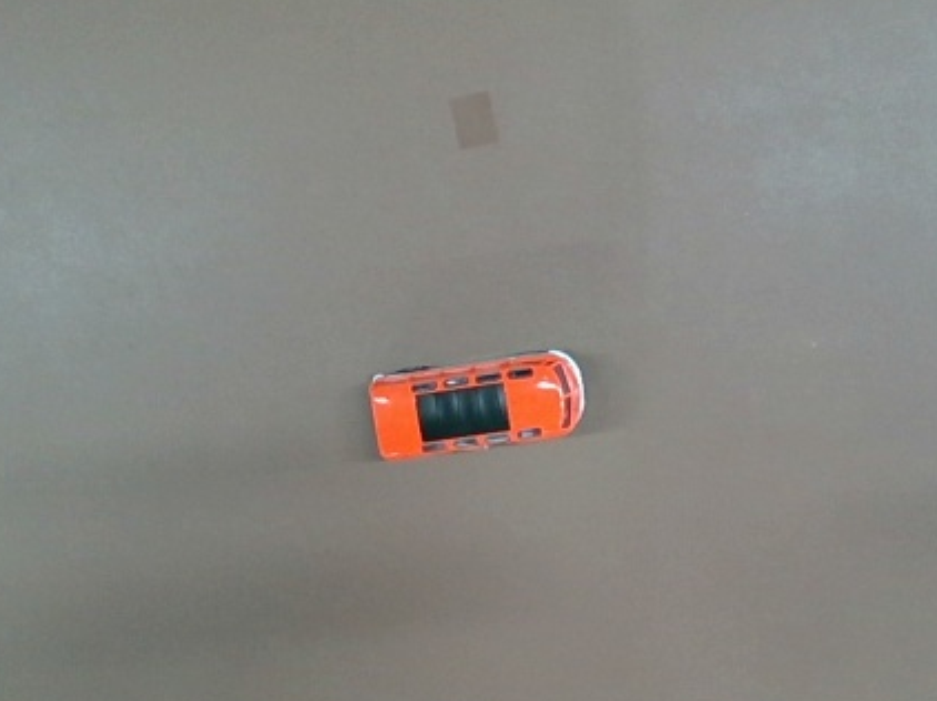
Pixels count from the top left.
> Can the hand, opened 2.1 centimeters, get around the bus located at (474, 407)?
Nope
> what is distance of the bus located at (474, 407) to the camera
48.2 centimeters
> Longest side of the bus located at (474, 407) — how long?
12.0 centimeters
